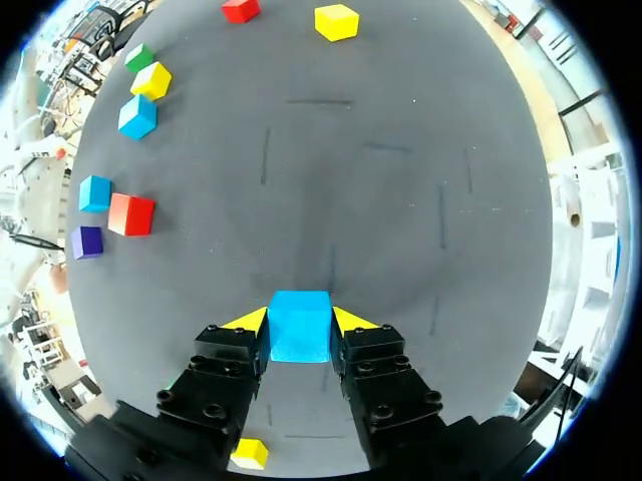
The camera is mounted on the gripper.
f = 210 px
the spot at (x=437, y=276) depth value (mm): 132
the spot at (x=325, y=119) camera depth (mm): 137
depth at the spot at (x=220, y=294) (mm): 140
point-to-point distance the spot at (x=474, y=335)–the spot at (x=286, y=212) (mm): 193
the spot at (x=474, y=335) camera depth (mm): 128
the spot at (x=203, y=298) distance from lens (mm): 140
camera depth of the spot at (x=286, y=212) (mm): 138
